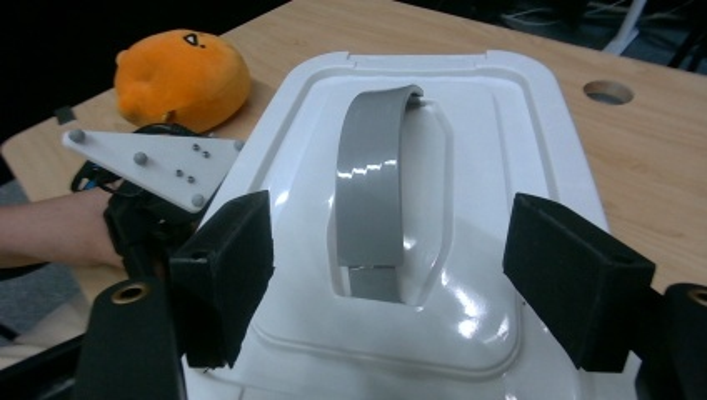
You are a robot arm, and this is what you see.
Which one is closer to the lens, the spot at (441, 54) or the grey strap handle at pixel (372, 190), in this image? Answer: the grey strap handle at pixel (372, 190)
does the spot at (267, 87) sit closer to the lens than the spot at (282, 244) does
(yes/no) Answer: no
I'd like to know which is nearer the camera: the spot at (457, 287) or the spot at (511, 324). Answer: the spot at (511, 324)
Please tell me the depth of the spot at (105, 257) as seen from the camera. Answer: 23.6 centimeters
